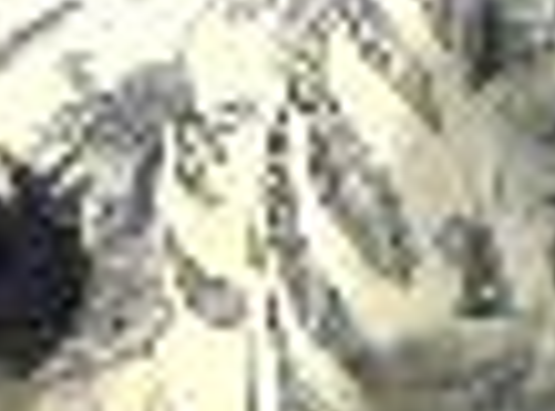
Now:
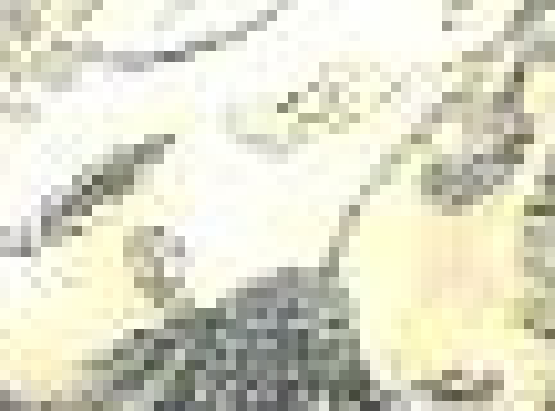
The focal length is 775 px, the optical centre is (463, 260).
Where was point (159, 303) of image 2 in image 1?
[79, 89]
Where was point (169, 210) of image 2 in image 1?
[84, 39]
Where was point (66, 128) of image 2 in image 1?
[10, 0]
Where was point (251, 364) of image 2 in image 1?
[131, 113]
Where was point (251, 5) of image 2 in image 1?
out of view
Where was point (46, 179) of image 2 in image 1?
out of view
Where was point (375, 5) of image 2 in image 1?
out of view
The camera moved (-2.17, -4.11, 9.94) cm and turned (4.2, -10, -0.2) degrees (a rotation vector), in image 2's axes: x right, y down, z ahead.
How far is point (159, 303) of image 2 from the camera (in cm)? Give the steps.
In image 1: (79, 89)
Lens distortion: too large to triangulate
Depth ≈ 12.8 cm
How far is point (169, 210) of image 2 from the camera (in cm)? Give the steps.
In image 1: (84, 39)
Lens distortion: too large to triangulate
Depth ≈ 13.6 cm
